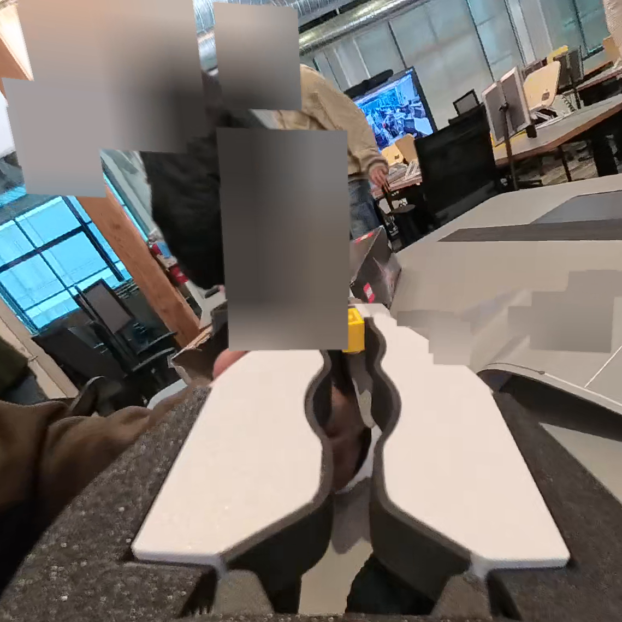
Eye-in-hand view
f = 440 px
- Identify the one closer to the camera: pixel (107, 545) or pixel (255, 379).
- Pixel (107, 545).
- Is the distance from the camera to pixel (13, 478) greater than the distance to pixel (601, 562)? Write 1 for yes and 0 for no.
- 1
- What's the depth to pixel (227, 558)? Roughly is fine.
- 6 cm.
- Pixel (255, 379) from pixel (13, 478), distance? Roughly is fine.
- 33 cm.
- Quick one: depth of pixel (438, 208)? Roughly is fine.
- 235 cm.
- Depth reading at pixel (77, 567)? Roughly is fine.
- 6 cm.
